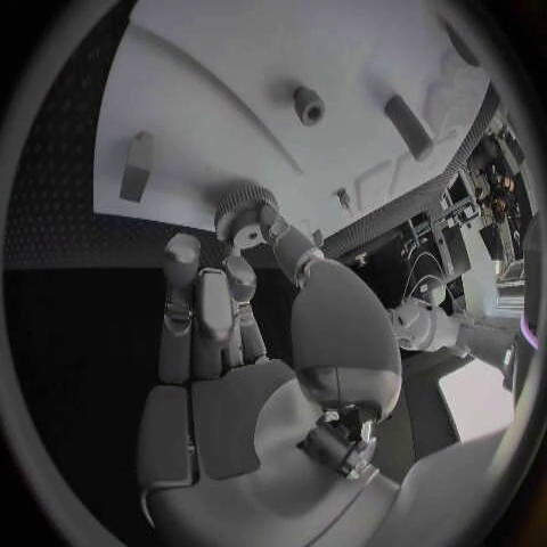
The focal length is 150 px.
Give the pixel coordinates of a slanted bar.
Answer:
(407,127)

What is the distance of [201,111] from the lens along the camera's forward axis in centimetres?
6.1

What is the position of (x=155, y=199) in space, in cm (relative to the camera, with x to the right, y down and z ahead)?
(-9.3, -4.8, 10.1)

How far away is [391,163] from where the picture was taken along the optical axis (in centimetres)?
13.6

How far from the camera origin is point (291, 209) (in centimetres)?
18.9

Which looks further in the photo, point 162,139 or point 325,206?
point 325,206

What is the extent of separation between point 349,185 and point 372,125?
0.282ft

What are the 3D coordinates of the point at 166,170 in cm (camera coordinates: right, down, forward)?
(-7.0, -5.7, 8.4)

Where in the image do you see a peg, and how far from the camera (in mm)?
(309,105), 50 mm

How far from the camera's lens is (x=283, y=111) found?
6.6 cm

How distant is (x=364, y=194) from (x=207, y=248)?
0.24 meters

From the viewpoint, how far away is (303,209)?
19.7 centimetres

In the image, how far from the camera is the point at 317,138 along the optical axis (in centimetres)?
9.1

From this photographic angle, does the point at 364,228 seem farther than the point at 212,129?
Yes

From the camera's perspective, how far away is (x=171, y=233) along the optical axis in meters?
0.15

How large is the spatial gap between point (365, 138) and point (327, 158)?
0.128ft

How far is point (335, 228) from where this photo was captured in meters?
0.32

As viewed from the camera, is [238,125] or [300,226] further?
[300,226]
